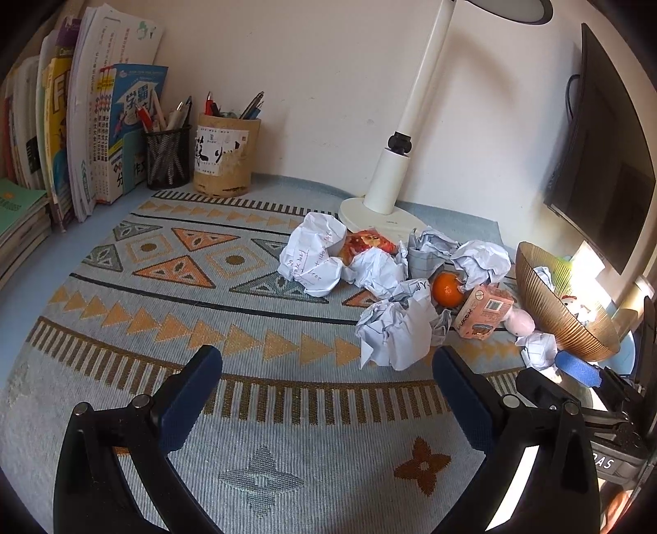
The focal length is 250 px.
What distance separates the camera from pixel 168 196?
0.306m

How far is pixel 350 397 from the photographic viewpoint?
0.152 m

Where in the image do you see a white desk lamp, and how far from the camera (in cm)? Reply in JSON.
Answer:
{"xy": [385, 181], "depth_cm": 35.3}

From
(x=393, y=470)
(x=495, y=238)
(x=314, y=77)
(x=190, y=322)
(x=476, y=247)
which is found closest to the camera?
(x=393, y=470)

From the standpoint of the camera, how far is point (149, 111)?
0.253 metres

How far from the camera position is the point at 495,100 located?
1.043 feet

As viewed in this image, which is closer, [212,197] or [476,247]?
[476,247]

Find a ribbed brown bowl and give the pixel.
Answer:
(546, 304)

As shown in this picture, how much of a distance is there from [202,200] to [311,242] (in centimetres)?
22.0

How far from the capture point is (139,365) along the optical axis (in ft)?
0.409

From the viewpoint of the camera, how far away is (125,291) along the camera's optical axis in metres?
0.165

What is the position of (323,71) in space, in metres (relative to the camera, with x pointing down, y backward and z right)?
(-0.320, -0.304, -0.003)

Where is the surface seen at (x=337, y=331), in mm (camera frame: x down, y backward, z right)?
(45, -196, 9)

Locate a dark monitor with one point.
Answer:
[603,143]

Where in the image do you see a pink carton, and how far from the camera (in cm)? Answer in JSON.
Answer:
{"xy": [485, 312], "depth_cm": 20.2}

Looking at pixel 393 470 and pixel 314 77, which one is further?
pixel 314 77

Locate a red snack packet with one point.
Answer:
(365, 242)

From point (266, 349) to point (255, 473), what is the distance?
3.41 inches

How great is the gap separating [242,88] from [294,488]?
47.9 cm

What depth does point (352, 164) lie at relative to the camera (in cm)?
40.8

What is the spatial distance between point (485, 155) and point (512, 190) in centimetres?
12.3

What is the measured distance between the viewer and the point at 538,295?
0.769ft
